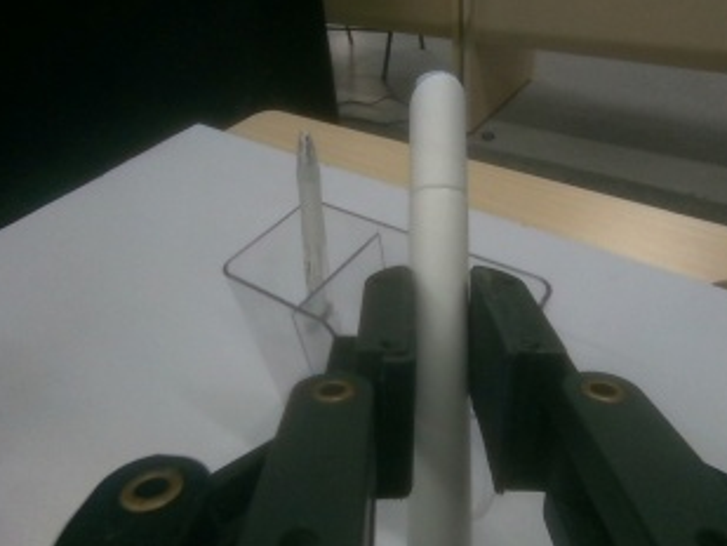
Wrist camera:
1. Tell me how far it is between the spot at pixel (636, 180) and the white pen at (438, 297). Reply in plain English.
Taking depth into account, the spot at pixel (636, 180) and the white pen at (438, 297) are 171.4cm apart.
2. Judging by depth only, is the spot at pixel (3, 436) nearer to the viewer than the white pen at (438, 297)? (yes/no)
No
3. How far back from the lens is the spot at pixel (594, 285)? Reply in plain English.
The spot at pixel (594, 285) appears at a camera distance of 32.6cm.
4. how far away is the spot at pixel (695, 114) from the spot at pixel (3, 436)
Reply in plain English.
The spot at pixel (3, 436) and the spot at pixel (695, 114) sit about 218.1cm from each other.
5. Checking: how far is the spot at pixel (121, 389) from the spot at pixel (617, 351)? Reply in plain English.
A straight line from the spot at pixel (121, 389) to the spot at pixel (617, 351) would be 29.5cm long.
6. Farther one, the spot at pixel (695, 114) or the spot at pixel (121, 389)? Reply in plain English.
Of the spot at pixel (695, 114) and the spot at pixel (121, 389), the one sitting further away is the spot at pixel (695, 114).
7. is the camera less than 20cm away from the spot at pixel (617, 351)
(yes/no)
No
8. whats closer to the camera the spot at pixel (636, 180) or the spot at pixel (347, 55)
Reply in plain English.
Comparing how far the spot at pixel (636, 180) and the spot at pixel (347, 55) are from the camera, the nearer is the spot at pixel (636, 180).
